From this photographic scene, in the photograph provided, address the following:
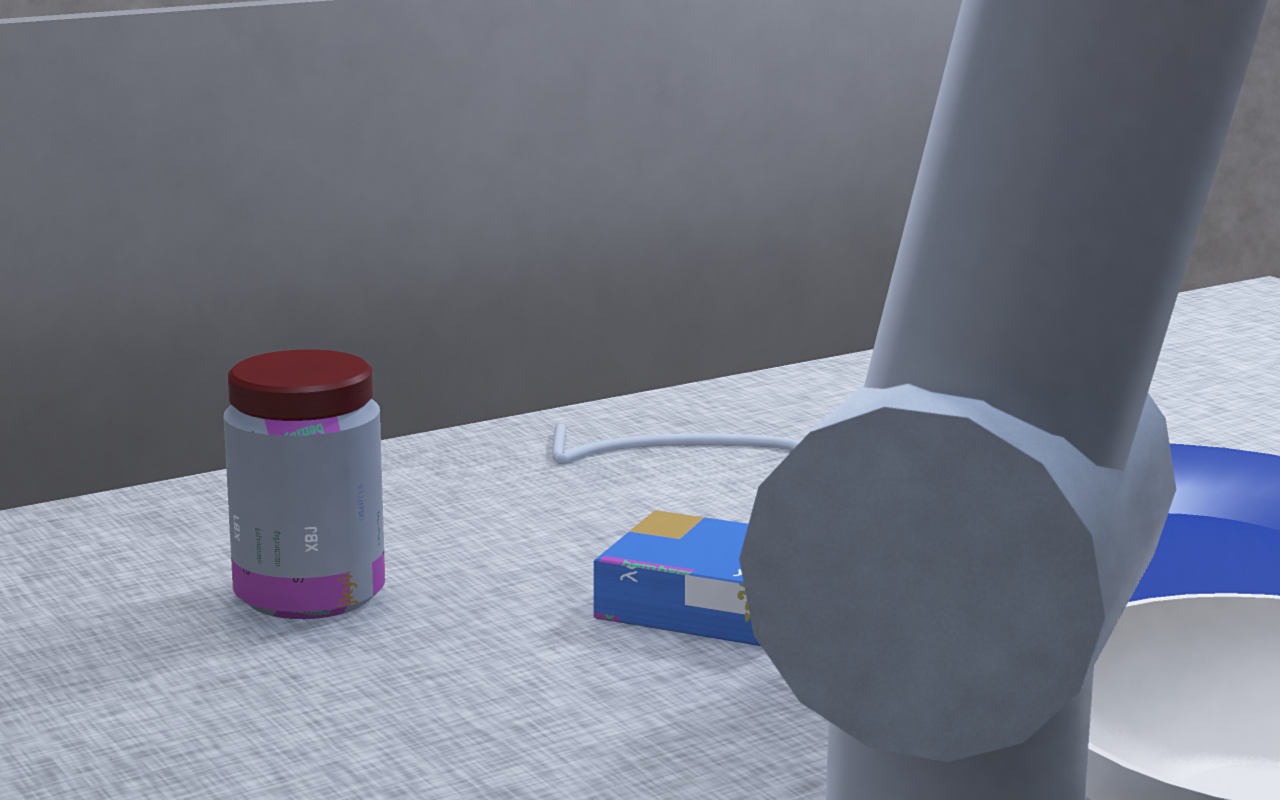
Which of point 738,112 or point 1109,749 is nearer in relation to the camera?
point 1109,749

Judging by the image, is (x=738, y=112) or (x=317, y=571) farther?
(x=738, y=112)

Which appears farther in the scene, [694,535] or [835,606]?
[694,535]

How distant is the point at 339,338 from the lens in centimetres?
139.7

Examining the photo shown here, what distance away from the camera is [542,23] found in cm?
142.0

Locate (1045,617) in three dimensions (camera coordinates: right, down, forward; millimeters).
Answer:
(105, 56, 582)

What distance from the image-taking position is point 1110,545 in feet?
1.928

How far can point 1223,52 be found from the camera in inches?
22.02

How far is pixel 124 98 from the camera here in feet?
4.208

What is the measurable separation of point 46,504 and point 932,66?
2.492 feet

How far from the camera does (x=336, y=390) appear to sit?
947 mm

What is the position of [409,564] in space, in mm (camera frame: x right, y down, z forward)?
(-107, 76, 1038)

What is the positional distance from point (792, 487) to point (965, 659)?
0.064m

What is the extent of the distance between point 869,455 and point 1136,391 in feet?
0.247

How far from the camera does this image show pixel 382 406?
4.678ft

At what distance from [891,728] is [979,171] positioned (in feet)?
0.499

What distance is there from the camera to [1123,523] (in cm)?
60.3

